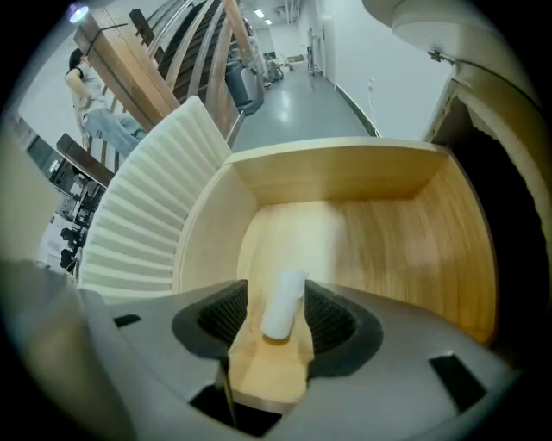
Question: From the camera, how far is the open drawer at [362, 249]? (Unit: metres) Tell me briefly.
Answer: Along the camera's viewing axis, the open drawer at [362, 249] is 0.156 m out.

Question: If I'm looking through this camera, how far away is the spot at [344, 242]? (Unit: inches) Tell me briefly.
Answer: Relative to the camera, the spot at [344, 242] sits at a depth of 6.5 in.

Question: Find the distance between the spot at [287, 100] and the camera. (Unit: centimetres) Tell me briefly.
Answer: Relative to the camera, the spot at [287, 100] sits at a depth of 138.7 cm.

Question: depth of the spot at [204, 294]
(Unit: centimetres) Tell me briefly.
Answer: Seen from the camera, the spot at [204, 294] lies at a depth of 6.4 cm.

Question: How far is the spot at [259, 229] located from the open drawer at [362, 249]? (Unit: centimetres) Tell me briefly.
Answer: The spot at [259, 229] and the open drawer at [362, 249] sit about 15.5 cm from each other.

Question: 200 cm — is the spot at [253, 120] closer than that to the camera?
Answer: yes

